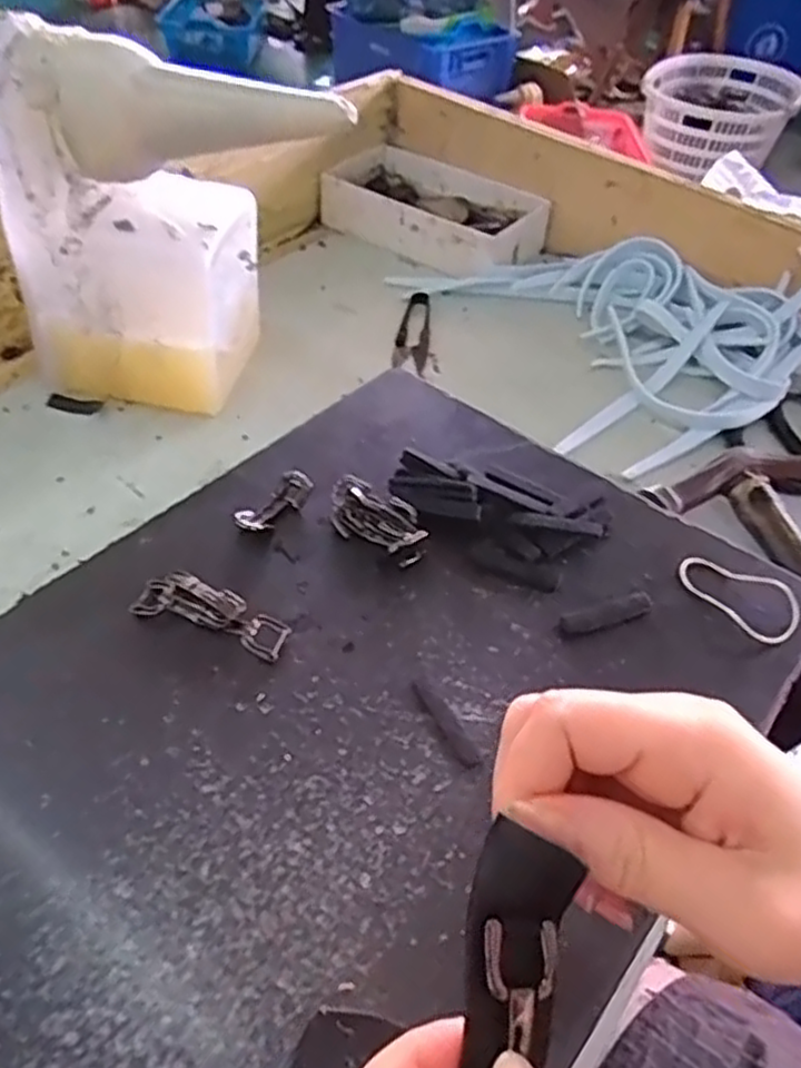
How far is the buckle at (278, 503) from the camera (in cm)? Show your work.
Edge pixels: (242, 531), (309, 478)
Actual size ≈ 4.6 cm
Apparent size = √((309 - 242)² + (531 - 478)²) = 85 px
Focal length ≈ 780 px
Distance = focal length × actual size / apparent size = 780 × 4.6 / 85 = 42.2 cm
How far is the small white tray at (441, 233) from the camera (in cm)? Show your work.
Edge pixels: (320, 177), (541, 251)
Actual size ≈ 21.2 cm
Apparent size = √((541 - 320)² + (251 - 177)²) = 233 px
Distance = focal length × actual size / apparent size = 780 × 21.2 / 233 = 71.0 cm
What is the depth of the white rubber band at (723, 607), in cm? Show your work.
Edge pixels: (685, 558), (791, 637)
Actual size ≈ 6.7 cm
Apparent size = √((791 - 685)² + (637 - 558)²) = 132 px
Distance = focal length × actual size / apparent size = 780 × 6.7 / 132 = 39.6 cm
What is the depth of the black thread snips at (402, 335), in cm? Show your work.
Edge pixels: (428, 295), (416, 373)
Actual size ≈ 6.1 cm
Apparent size = √((428 - 416)² + (373 - 295)²) = 79 px
Distance = focal length × actual size / apparent size = 780 × 6.1 / 79 = 60.2 cm
